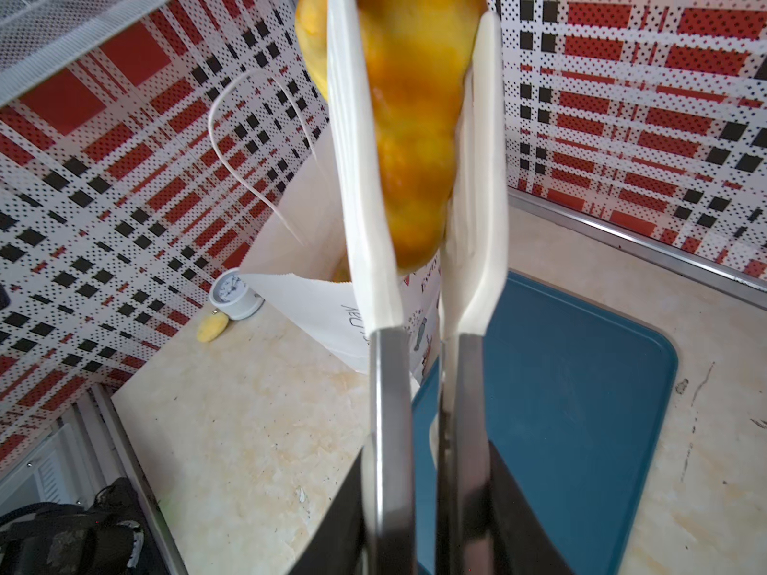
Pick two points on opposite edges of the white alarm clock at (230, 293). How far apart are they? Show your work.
Real size ≈ 9.5 cm
Endpoints: (218, 277), (249, 316)
Size in pixels = √((249 − 218)² + (316 − 277)²) = 50 px
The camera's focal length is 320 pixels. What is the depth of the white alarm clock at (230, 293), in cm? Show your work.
Distance from the camera = focal length × real size / size in pixels = 320 × 9.5 / 50 = 60.8 cm
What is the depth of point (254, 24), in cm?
57.7
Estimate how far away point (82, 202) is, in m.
0.502
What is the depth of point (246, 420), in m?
0.508
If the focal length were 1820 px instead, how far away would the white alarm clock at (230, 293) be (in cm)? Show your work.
Distance from the camera = focal length × real size / size in pixels = 1820 × 9.5 / 50 = 345.8 cm
